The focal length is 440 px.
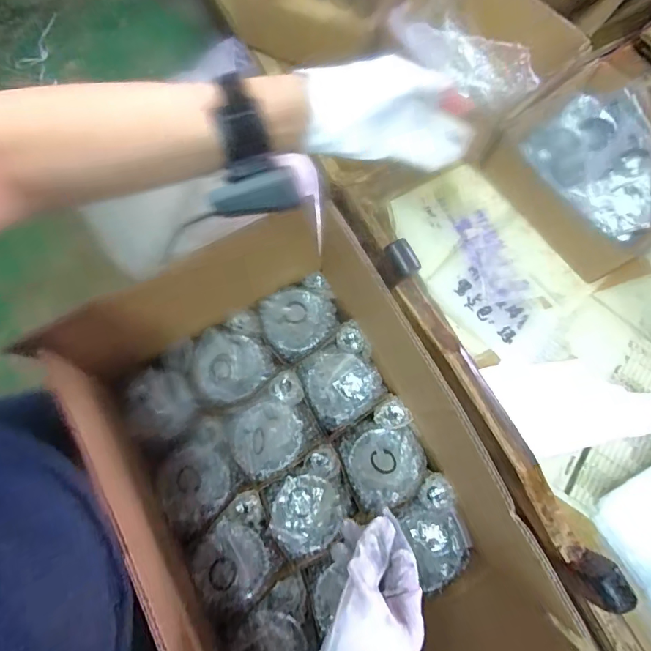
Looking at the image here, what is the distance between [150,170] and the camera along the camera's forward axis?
308mm

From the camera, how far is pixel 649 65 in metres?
0.570

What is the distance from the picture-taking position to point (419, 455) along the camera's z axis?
2.020ft

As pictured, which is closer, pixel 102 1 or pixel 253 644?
pixel 253 644

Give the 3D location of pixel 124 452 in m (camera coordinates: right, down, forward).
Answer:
(-0.261, 0.163, 0.589)

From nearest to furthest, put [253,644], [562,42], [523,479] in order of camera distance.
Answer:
[523,479], [562,42], [253,644]

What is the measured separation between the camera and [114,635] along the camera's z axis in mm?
334

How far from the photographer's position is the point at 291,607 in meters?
0.587

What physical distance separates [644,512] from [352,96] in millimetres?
503

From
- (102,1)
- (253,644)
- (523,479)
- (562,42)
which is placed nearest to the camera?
(523,479)

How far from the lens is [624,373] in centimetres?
50.5

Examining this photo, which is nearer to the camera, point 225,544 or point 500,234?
point 500,234

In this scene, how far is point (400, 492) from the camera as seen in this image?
596 mm

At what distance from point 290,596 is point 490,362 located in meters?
0.394

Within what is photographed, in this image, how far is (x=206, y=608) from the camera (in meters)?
0.591

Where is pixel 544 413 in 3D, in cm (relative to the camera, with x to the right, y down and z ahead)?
(24.3, 9.6, 49.5)

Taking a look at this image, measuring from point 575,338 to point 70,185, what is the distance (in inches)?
20.51

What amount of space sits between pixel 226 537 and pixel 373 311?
0.356 metres

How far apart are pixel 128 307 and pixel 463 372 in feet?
1.422

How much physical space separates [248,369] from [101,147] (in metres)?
0.397

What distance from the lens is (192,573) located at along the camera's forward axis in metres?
0.601

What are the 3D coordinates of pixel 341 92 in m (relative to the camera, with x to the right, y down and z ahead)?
(0.013, -0.187, 0.334)

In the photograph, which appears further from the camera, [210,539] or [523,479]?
[210,539]
